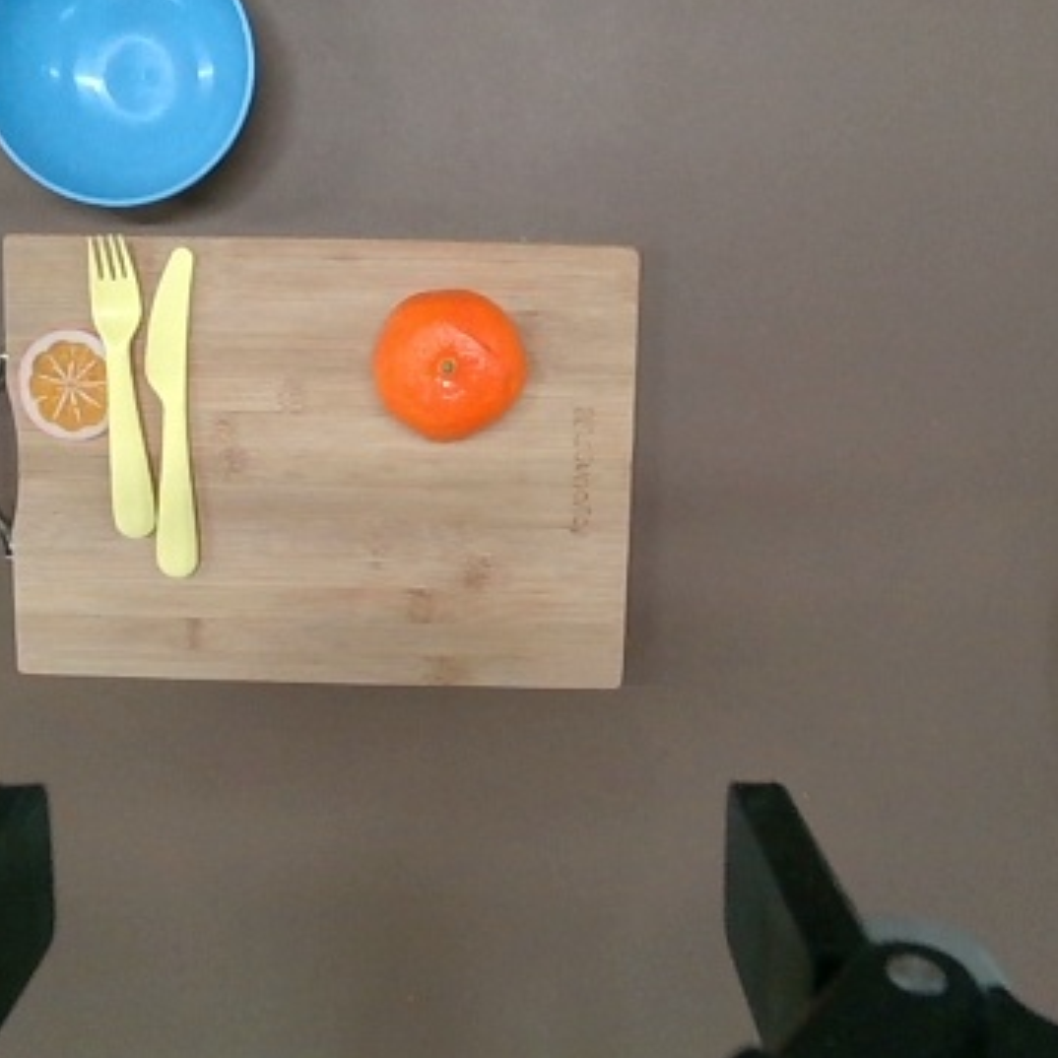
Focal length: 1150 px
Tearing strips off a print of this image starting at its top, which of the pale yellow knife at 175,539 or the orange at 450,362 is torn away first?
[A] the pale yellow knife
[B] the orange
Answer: [B]
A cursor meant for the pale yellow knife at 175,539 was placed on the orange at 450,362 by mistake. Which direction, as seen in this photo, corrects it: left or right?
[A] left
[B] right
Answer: [A]
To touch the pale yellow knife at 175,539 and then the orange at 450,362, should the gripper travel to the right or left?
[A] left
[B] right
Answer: [B]
